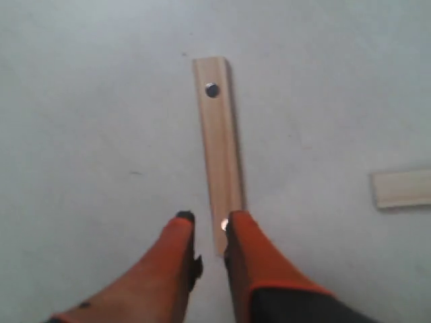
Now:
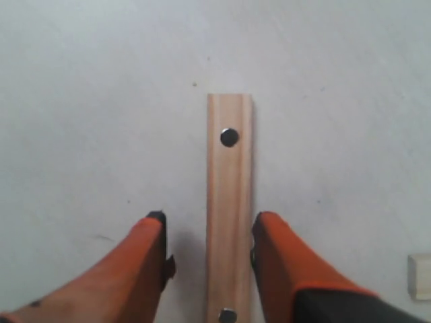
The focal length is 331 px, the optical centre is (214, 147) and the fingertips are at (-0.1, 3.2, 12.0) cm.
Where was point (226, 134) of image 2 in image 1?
[210, 88]
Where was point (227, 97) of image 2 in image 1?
[206, 61]
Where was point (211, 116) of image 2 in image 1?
[196, 76]
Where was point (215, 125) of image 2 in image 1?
[201, 82]
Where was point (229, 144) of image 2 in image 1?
[213, 96]
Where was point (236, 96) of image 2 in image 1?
[212, 59]
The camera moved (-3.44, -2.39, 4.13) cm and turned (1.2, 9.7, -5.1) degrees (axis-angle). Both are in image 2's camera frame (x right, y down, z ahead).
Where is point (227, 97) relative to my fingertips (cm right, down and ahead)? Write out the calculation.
Match in image 1: (206, 61)
Lens distortion: small
Without the rotation = (206, 61) rotated by (-1.2, -9.7, 5.1) degrees = (157, 64)
Shift in x = 157 - 227 = -70 px
Pixels from centre = 157 - 214 = -57 px
Depth = (focal length * move right - pixels from centre * move ahead) / shift = (331 * (-3.44) - (-57) * 4.13) / (-70) = (-1138.64 - (-235.41)) / (-70) = -903.23 / (-70) = 12.9 cm
Right of the camera = (x - centre x) * depth / focal length = (227 - 214) * 12.9 / 331 = 0.5 cm
Down from the camera = (y - centre y) * depth / focal length = (97 - 147) * 12.9 / 331 = -1.9 cm
Offset = (right, down, depth) - fingertips = (0.5, -1.9, 12.9) - (-0.1, 3.2, 12.0) = (0.6, -5.1, 0.9) cm
If I closed now, would that point be between the fingertips? no
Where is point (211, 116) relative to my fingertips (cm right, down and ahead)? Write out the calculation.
Match in image 1: (196, 76)
Lens distortion: small
Without the rotation = (196, 76) rotated by (-1.2, -9.7, 5.1) degrees = (145, 78)
Shift in x = 145 - 211 = -66 px
Pixels from centre = 145 - 214 = -69 px
Depth = (focal length * move right - pixels from centre * move ahead) / shift = (331 * (-3.44) - (-69) * 4.13) / (-66) = (-1138.64 - (-284.97)) / (-66) = -853.67 / (-66) = 12.9 cm
Right of the camera = (x - centre x) * depth / focal length = (211 - 214) * 12.9 / 331 = -0.1 cm
Down from the camera = (y - centre y) * depth / focal length = (116 - 147) * 12.9 / 331 = -1.2 cm
Offset = (right, down, depth) - fingertips = (-0.1, -1.2, 12.9) - (-0.1, 3.2, 12.0) = (0.0, -4.4, 0.9) cm
If I closed now, would that point be between the fingertips? no
